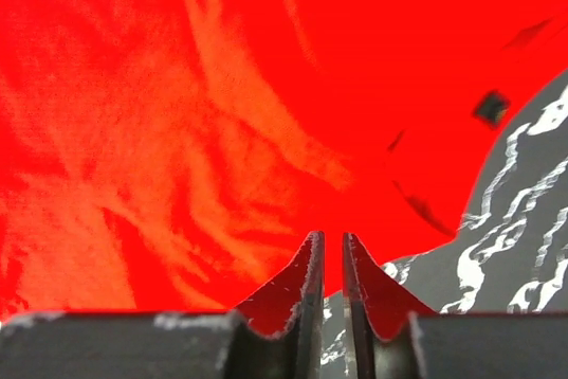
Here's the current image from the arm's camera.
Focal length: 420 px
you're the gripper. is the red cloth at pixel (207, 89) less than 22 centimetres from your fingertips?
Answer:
Yep.
